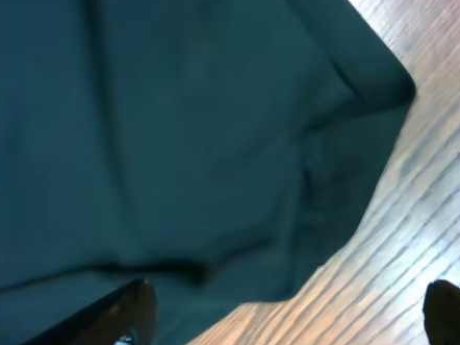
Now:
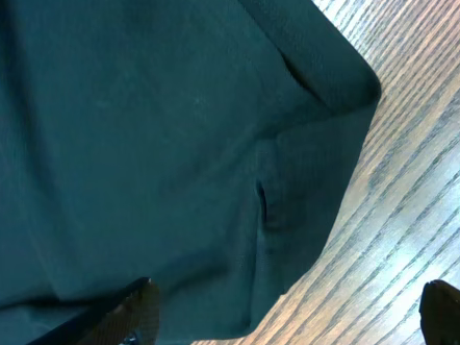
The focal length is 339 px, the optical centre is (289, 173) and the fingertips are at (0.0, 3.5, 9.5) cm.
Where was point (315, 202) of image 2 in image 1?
[353, 187]
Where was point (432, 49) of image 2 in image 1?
out of view
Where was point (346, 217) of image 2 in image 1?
[378, 201]
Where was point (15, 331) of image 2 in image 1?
[82, 293]
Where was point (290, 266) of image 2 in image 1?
[328, 241]
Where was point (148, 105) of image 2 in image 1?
[212, 98]
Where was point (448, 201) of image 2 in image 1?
out of view
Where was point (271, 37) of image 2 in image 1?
[321, 41]
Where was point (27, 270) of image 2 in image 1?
[96, 240]
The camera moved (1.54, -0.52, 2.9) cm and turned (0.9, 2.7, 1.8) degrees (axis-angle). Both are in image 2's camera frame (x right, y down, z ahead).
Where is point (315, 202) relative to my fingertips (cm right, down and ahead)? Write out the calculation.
In image 1: (353, 187)
Lens distortion: small
Without the rotation = (353, 187) rotated by (-0.9, -2.7, -1.8) degrees = (337, 190)
Parallax in x = 337 - 315 = 22 px
Pixels from centre = 337 - 289 = 48 px
Depth = (focal length · move right - pixels from centre · move ahead) / parallax = (339 · 1.54 - 48 · 2.9) / 22 = (522.06 - 139.2) / 22 = 382.86 / 22 = 17.4 cm
Right of the camera = (x - centre x) · depth / focal length = (315 - 289) · 17.4 / 339 = 1.3 cm
Down from the camera = (y - centre y) · depth / focal length = (202 - 173) · 17.4 / 339 = 1.5 cm
From the fingertips = (right, down, depth) - fingertips = (1.3, 1.5, 17.4) - (0.0, 3.5, 9.5) = (1.3, -2.0, 7.9) cm
Would the fingertips close on that exact spot? no
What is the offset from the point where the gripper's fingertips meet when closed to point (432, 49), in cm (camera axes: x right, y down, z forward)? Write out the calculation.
In image 1: out of view, so can't triangulate
Depth ≈ 15.0 cm
Right of the camera = (x - centre x) · depth / focal length = (432 - 289) · 15.0 / 339 = 6.3 cm
Down from the camera = (y - centre y) · depth / focal length = (49 - 173) · 15.0 / 339 = -5.5 cm
From the fingertips = (right, down, depth) - fingertips = (6.3, -5.5, 15.0) - (0.0, 3.5, 9.5) = (6.3, -9.0, 5.5) cm
Would the fingertips close on that exact spot? no
